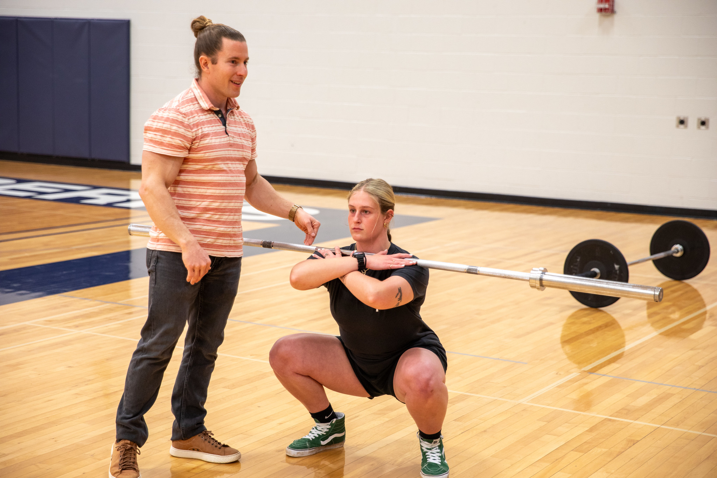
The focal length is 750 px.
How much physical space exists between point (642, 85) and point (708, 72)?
2.47ft

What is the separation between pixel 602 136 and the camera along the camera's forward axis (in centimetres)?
963

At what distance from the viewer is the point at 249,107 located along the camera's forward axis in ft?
38.4

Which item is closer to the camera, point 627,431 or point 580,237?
point 627,431

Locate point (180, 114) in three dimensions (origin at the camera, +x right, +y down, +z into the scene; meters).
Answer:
(-0.55, -0.39, 2.34)

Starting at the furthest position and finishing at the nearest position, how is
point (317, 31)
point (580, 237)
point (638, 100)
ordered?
1. point (317, 31)
2. point (638, 100)
3. point (580, 237)

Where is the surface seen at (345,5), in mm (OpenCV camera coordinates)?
(-189, -3362, 10844)

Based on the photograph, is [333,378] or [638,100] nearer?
[333,378]

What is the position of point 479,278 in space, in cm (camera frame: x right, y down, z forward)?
(95, 31, 591)

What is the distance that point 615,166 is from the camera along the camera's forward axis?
9617 millimetres

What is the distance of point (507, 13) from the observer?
32.6 ft

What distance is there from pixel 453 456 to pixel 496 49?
821cm

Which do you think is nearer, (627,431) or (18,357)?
(627,431)

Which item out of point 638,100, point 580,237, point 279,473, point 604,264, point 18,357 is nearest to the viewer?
point 279,473

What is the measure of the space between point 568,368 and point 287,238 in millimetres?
3758

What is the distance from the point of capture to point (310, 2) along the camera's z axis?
11.1m

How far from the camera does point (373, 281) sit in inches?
93.8

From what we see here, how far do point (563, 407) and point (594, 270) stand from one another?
1802 millimetres

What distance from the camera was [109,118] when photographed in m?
12.4

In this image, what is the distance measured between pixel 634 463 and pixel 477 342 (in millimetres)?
1605

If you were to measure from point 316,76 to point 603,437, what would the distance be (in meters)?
9.01

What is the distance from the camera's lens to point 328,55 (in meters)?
11.1

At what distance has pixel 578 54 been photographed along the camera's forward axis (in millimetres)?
9617
